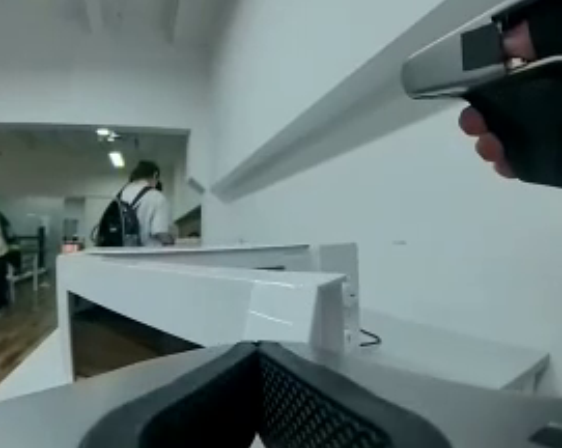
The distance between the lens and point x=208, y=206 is 304.7 centimetres.
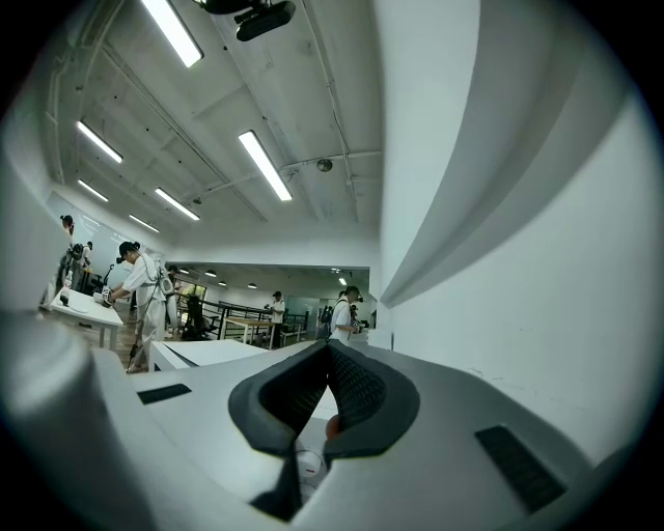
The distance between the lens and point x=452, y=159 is 26.2 centimetres.
